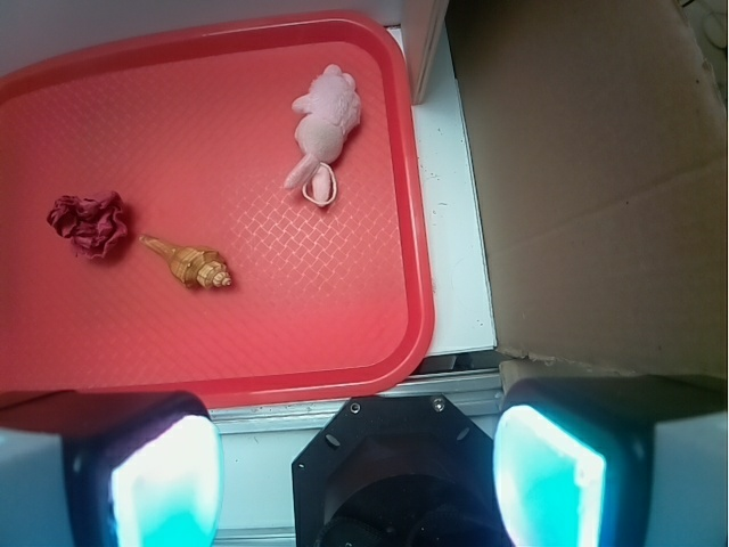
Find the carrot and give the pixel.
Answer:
carrot not visible
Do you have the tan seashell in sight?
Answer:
yes
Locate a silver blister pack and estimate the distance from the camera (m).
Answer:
silver blister pack not visible
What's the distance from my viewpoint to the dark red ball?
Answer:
0.287 m
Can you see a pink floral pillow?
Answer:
no
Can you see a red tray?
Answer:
yes
